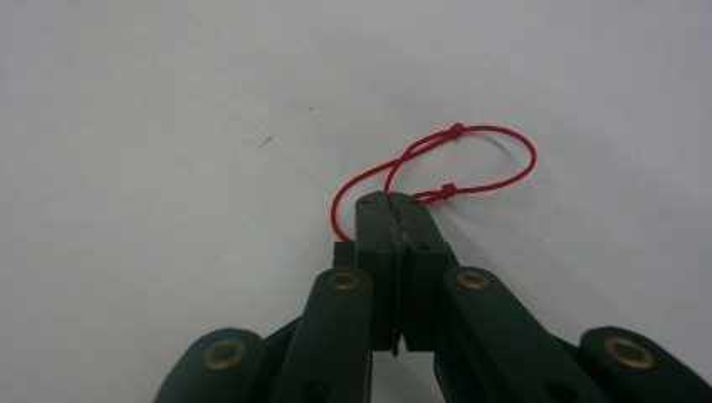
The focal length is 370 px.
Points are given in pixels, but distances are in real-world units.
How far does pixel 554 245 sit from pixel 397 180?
0.165ft

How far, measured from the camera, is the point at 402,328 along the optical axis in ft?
0.269

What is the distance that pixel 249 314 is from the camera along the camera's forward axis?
0.351ft

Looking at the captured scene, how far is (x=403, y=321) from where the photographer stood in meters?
0.081

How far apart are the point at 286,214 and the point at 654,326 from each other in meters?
0.109

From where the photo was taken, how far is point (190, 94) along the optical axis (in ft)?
0.421

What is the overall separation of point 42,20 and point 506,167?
0.597 feet

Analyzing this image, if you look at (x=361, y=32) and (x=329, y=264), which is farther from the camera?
(x=361, y=32)

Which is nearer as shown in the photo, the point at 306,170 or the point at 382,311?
the point at 382,311

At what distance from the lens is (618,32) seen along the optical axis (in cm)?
12.4

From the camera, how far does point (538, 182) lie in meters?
0.112

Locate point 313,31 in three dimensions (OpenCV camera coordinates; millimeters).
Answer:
(-15, -62, 132)

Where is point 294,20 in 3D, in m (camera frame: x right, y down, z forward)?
(-0.022, -0.066, 0.134)

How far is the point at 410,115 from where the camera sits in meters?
0.121

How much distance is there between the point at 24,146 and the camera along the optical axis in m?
0.127

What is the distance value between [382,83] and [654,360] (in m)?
0.102

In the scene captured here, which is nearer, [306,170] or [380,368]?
[380,368]

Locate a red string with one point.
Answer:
(455, 131)
